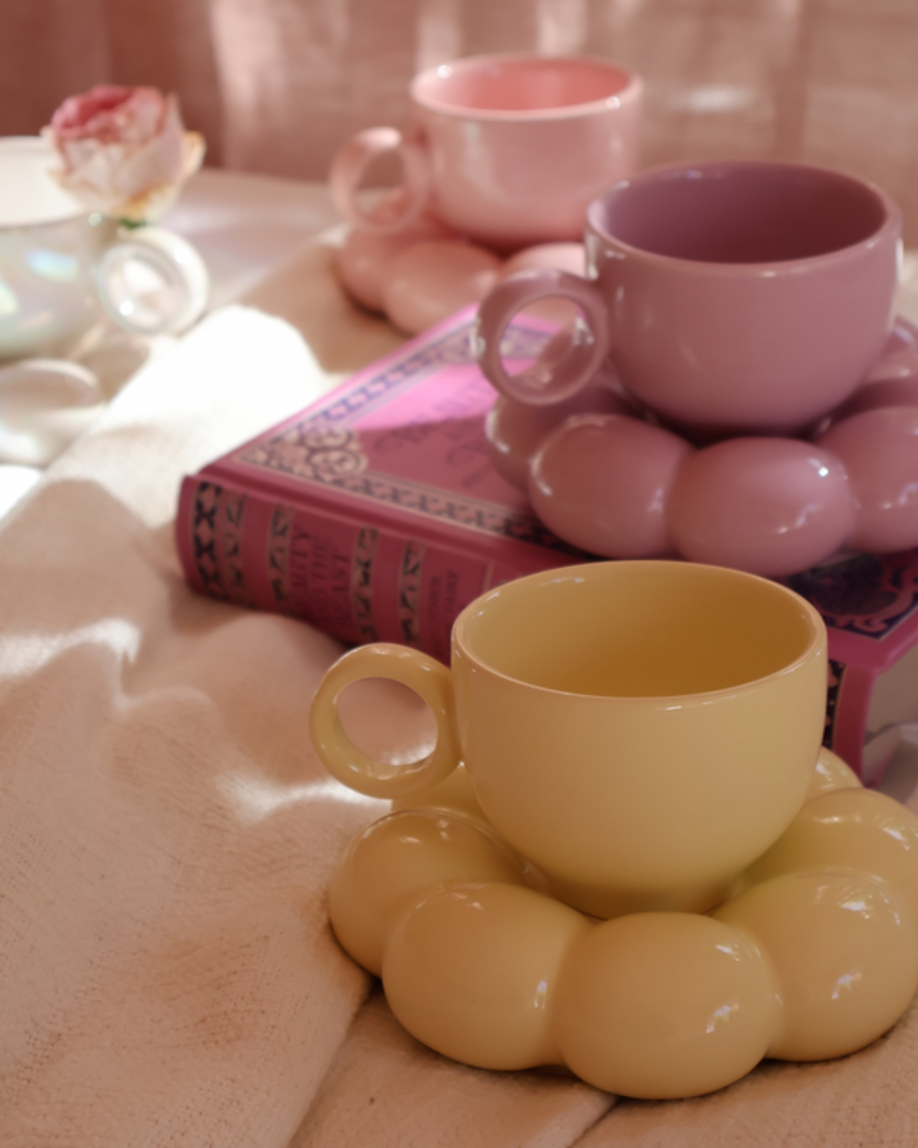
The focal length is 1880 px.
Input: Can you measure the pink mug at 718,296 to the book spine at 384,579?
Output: 5.2 inches
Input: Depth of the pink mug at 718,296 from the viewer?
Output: 20.5 inches
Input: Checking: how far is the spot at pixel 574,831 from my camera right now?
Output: 17.1 inches
